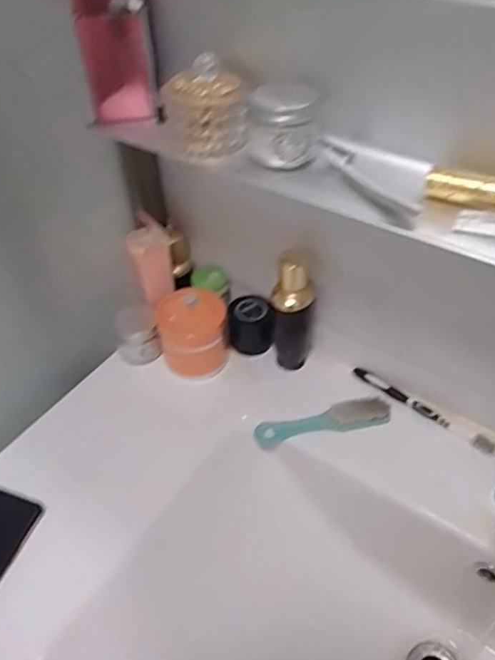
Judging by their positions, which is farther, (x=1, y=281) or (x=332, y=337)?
(x=332, y=337)

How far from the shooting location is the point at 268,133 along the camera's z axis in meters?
0.47

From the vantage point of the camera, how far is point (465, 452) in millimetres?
654

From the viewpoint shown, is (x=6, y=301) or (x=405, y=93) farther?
(x=6, y=301)

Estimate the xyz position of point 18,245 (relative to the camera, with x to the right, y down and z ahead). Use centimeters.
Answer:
(-24.1, -8.9, 59.9)

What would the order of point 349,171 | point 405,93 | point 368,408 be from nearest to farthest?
point 349,171 < point 405,93 < point 368,408

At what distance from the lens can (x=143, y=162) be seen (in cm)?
66.1

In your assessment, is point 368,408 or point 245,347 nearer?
point 368,408

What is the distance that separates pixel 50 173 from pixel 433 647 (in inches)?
26.68

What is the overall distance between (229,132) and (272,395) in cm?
34.8

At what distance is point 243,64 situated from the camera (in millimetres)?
575

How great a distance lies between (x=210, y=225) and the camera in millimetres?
744

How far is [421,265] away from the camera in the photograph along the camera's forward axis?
0.67 metres

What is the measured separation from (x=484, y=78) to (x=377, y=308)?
0.910 ft

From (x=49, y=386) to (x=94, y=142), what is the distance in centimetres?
30.3

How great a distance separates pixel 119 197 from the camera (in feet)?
2.11

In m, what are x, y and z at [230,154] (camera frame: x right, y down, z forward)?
(-0.016, -0.161, 0.521)

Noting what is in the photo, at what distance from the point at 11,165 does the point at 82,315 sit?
8.76 inches

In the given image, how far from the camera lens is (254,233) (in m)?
0.75

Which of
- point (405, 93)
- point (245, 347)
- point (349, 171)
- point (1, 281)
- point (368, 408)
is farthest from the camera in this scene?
point (245, 347)

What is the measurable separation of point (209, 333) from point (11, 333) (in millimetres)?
226

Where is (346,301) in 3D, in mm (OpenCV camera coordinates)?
(124, -35, 709)

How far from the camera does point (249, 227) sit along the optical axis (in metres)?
0.74
